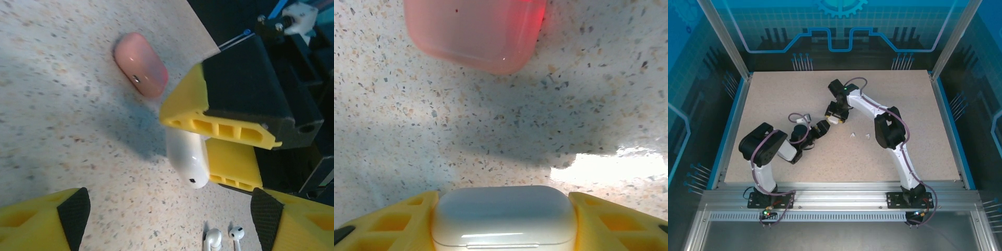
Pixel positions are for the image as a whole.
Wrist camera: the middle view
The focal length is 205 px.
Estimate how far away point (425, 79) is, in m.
0.121
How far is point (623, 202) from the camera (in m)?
0.112
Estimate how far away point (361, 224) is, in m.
0.064
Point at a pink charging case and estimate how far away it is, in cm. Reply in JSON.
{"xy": [474, 32], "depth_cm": 7.7}
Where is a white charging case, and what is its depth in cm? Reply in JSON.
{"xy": [503, 211], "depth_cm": 7.2}
